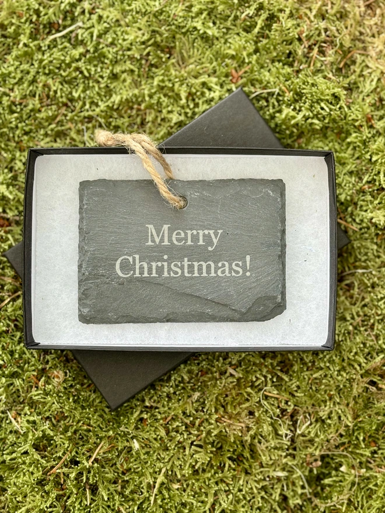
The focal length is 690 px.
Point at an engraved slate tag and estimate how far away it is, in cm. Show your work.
Pixel: (181, 252)
Opposite edges: (80, 256), (284, 249)
Apparent span = √((284 - 80)² + (256 - 249)²) = 204 px
Real span ≈ 9.9 cm
Distance from the camera = focal length × real span / apparent span = 690 × 9.9 / 204 = 33.5 cm
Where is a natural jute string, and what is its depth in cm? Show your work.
Pixel: (144, 154)
Opposite edges: (98, 130), (186, 202)
Apparent span = √((186 - 98)² + (202 - 130)²) = 114 px
Real span ≈ 5.4 cm
Distance from the camera = focal length × real span / apparent span = 690 × 5.4 / 114 = 32.7 cm
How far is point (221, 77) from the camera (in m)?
0.397
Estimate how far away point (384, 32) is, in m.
0.401
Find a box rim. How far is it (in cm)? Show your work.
Pixel: (177, 150)
Opposite edges: (23, 243), (335, 236)
Apparent span = √((335 - 23)² + (243 - 236)²) = 312 px
Real span ≈ 15.3 cm
Distance from the camera = focal length × real span / apparent span = 690 × 15.3 / 312 = 33.8 cm
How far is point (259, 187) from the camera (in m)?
0.338
